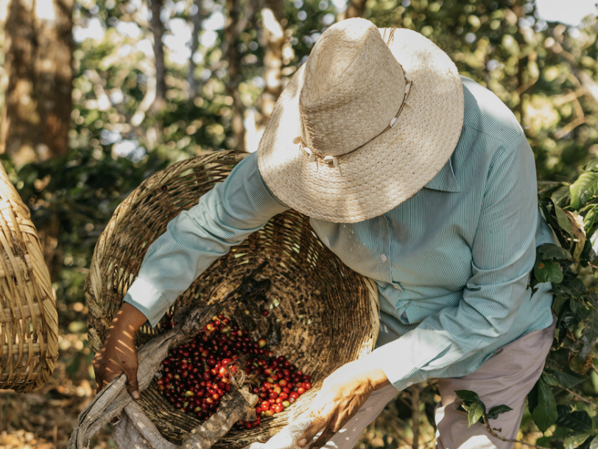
Does the light blue striped shirt at pixel (x=402, y=250) appear closer to the camera than the woven hat crown at pixel (x=348, y=88) in this picture? No.
Guess how far the shirt sleeve at pixel (x=485, y=280) is from the lens. [m] 1.38
How far away does the straw hat at pixel (x=362, y=122) sit from the point where this was shot? [m] 1.26
Give me the depth of the spot at pixel (x=16, y=239). [m] 1.33
Of the two, the spot at pixel (x=529, y=400) and the spot at pixel (x=286, y=338), which one is farther back? spot at pixel (x=286, y=338)
